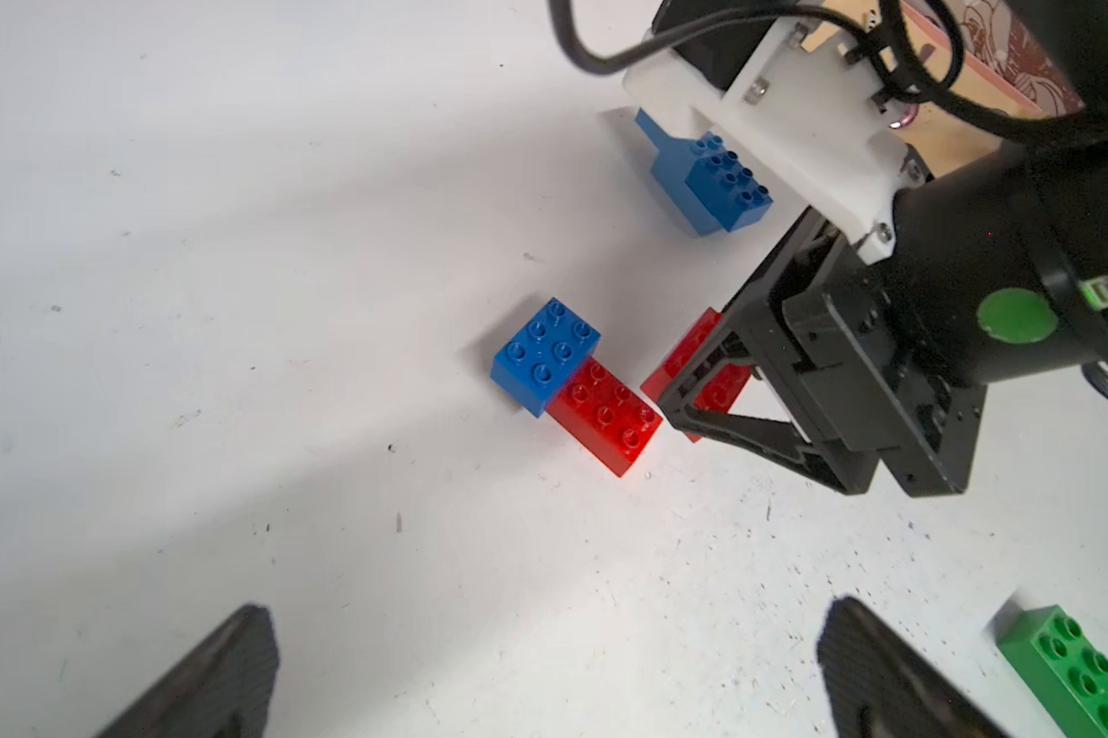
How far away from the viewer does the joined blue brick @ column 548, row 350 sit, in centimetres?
About 28.1 centimetres from the camera.
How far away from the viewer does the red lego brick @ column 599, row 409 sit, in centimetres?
About 28.3 centimetres from the camera.
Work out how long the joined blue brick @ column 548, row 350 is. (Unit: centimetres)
It measures roughly 5.0 centimetres.
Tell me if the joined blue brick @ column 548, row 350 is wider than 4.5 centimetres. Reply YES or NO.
NO
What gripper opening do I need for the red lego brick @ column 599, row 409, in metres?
That'd be about 0.047 metres.
